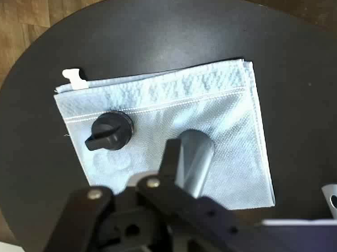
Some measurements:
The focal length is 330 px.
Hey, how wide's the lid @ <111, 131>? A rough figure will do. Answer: 73 millimeters.
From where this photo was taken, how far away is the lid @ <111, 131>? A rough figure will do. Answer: 578 millimeters.
